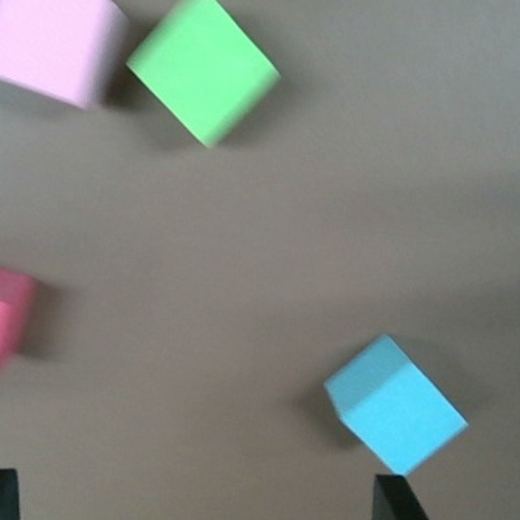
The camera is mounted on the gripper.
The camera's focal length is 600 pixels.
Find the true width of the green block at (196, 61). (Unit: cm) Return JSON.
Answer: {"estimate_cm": 6.7}
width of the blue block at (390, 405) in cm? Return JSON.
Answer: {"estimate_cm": 8.0}
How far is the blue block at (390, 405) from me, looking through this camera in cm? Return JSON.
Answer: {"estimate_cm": 39.2}
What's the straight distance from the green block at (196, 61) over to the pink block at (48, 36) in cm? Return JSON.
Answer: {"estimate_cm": 8.1}
